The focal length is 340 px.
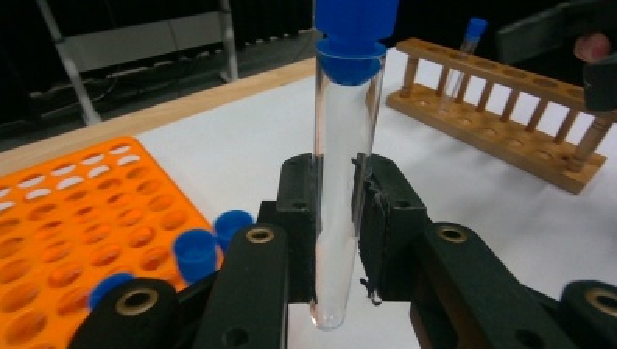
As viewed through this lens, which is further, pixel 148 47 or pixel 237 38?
pixel 237 38

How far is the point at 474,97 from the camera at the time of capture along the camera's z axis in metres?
0.488

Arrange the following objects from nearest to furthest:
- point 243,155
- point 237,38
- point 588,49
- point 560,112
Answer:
point 588,49 < point 243,155 < point 560,112 < point 237,38

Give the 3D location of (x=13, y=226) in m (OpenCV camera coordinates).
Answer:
(-0.203, 0.036, 0.226)

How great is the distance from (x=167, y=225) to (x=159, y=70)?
2086 mm

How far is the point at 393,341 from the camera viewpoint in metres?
0.218

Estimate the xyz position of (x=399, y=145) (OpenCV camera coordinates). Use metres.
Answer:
(0.105, -0.033, 0.392)

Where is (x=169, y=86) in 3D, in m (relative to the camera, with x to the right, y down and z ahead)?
(-0.788, -0.498, 1.882)

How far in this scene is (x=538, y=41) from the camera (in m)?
0.233

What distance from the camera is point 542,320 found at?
0.050 metres

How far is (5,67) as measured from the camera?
1236 mm

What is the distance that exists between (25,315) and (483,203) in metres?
0.350

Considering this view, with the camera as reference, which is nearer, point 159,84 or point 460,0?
point 460,0

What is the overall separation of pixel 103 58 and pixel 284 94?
1393 mm

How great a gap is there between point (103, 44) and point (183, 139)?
1.407 m

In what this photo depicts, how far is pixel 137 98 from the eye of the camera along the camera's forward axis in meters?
1.764

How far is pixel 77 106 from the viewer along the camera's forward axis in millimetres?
1688

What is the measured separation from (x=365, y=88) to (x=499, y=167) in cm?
36.0

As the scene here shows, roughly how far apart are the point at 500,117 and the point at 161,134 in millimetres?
410

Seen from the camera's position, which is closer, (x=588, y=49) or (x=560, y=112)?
(x=588, y=49)

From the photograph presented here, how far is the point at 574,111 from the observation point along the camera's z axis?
0.349 metres

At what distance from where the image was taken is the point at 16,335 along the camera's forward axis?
16.8 cm

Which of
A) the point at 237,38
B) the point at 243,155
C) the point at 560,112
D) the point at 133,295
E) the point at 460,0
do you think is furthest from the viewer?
the point at 237,38
